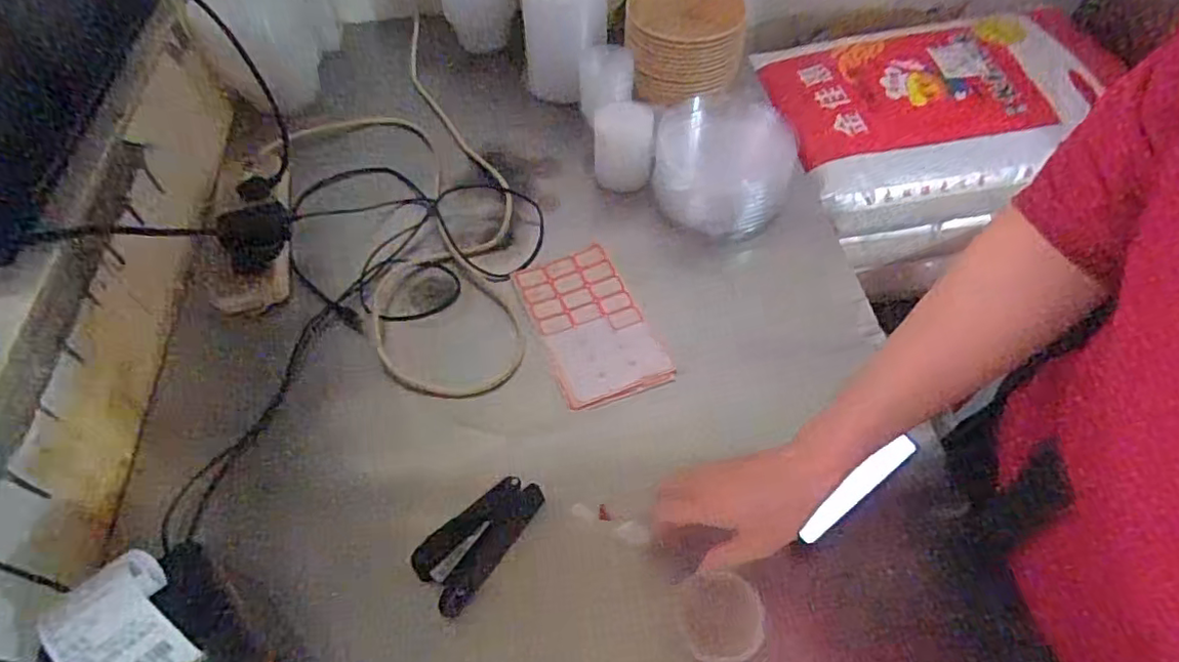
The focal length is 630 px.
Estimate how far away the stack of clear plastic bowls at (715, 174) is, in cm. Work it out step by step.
Edges: (653, 165), (797, 165)
Real size ≈ 18.5 cm
Size in pixels = 797 − 653 = 144 px
Distance = focal length × real size ÷ size in pixels = 630 × 18.5 ÷ 144 = 80.9 cm
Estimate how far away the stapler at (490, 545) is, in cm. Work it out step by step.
Edges: (538, 484), (439, 613)
Real size ≈ 14.5 cm
Size in pixels = √((538 − 439)² + (613 − 484)²) = 163 px
Distance = focal length × real size ÷ size in pixels = 630 × 14.5 ÷ 163 = 56.0 cm
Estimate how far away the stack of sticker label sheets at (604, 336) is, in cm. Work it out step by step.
Edges: (564, 256), (625, 396)
Real size ≈ 17.5 cm
Size in pixels = √((625 − 564)² + (396 − 256)²) = 153 px
Distance = focal length × real size ÷ size in pixels = 630 × 17.5 ÷ 153 = 72.1 cm
